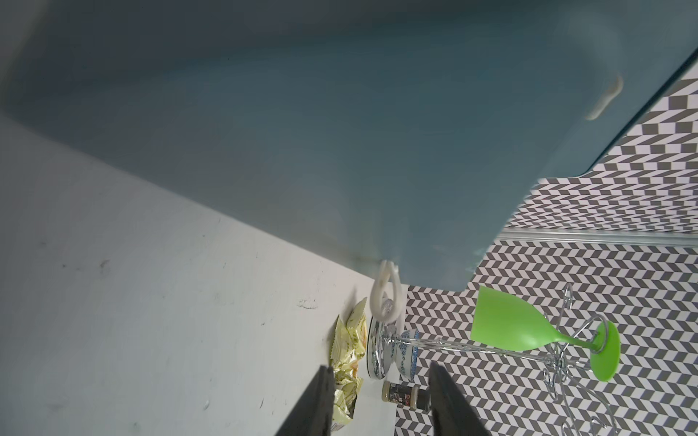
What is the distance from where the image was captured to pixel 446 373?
0.081 m

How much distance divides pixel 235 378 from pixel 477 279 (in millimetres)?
812

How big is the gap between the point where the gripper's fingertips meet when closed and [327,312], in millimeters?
241

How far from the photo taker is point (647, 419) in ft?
1.953

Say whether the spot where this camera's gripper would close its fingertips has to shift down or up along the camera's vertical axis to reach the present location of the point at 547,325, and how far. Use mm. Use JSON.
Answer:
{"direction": "down", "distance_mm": 75}

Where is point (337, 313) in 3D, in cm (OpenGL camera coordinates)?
(-4.2, -11.4, -35.8)

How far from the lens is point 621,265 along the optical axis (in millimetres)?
707

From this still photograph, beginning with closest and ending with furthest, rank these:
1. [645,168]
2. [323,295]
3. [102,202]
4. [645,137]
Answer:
[102,202] < [323,295] < [645,137] < [645,168]

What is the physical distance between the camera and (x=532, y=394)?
69.7 cm

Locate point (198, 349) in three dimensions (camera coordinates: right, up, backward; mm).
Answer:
(-102, -68, -148)

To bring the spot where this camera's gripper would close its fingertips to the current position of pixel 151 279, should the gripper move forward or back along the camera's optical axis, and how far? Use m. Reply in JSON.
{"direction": "forward", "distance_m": 0.028}

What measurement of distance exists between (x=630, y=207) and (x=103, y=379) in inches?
34.66

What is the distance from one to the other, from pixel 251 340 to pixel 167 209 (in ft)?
0.372

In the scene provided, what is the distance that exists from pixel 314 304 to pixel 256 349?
9.8cm

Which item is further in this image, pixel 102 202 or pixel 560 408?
pixel 560 408

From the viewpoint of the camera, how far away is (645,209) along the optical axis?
1.874 ft

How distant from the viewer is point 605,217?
639mm

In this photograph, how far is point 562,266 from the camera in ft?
2.494

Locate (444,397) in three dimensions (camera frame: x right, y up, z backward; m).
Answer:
(0.023, -0.046, -0.072)

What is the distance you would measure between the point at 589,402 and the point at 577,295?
26.4 centimetres

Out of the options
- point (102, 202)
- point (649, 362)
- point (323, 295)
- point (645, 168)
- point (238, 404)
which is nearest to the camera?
point (102, 202)

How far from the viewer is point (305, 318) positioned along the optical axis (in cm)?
27.3

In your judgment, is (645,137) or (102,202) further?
(645,137)

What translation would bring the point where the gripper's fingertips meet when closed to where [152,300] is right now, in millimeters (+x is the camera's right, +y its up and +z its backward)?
(-109, 17, -29)

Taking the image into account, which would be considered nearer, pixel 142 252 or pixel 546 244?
pixel 142 252

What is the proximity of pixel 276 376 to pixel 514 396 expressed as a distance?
2.552ft

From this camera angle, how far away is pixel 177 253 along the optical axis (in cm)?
13.4
